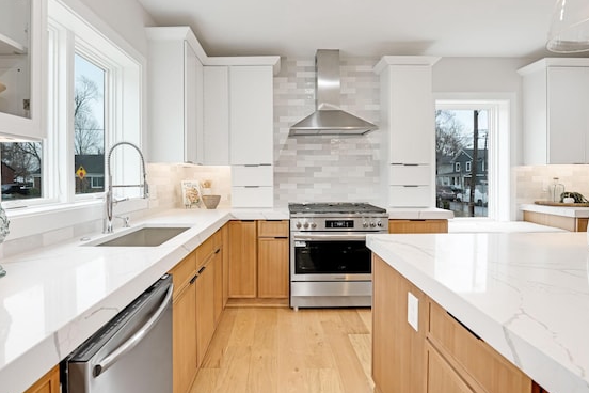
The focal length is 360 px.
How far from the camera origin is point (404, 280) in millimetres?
1417

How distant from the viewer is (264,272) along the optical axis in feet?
10.7

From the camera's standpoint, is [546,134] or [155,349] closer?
[155,349]

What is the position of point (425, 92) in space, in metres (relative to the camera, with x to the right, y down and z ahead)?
(1.29, -1.04, 3.63)

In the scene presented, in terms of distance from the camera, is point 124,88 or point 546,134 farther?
point 546,134

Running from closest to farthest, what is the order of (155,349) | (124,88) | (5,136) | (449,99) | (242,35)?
(5,136)
(155,349)
(124,88)
(242,35)
(449,99)

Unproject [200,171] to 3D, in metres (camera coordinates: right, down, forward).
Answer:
(-1.02, -0.27, 3.86)

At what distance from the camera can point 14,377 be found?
0.61m

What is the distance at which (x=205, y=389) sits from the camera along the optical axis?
1.99m

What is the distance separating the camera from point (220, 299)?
281cm

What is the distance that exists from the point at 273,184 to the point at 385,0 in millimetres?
1959

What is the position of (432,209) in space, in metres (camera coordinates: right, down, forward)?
(1.31, 0.12, 3.49)

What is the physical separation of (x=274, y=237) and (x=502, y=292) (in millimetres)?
2457

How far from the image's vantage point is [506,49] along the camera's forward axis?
3.80m

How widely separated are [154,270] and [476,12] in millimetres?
3134

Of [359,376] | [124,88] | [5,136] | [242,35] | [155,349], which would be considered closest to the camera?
[5,136]

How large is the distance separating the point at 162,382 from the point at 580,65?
4596 mm

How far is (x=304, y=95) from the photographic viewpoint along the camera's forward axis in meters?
3.90

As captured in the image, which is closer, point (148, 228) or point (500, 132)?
point (148, 228)

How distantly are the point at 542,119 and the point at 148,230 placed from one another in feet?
12.9

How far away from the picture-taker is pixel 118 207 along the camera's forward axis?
2332 mm

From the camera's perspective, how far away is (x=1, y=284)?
1.03 meters

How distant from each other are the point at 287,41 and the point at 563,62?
2774 millimetres
